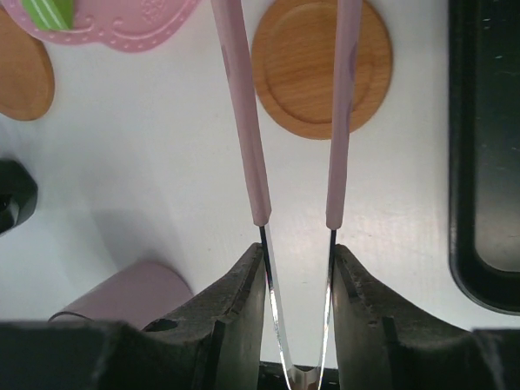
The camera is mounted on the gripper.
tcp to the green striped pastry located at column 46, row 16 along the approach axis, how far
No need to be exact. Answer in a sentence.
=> Projected onto the approach axis, the distance from the fingertips to the green striped pastry located at column 46, row 16 comes to 18 centimetres.
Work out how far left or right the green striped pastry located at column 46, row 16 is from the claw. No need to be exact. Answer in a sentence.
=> Measured sideways from the fingers, the position of the green striped pastry located at column 46, row 16 is 17 centimetres to the left.
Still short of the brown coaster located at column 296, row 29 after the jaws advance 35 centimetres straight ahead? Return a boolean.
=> false
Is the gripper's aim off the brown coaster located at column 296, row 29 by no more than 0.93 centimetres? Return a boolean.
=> false
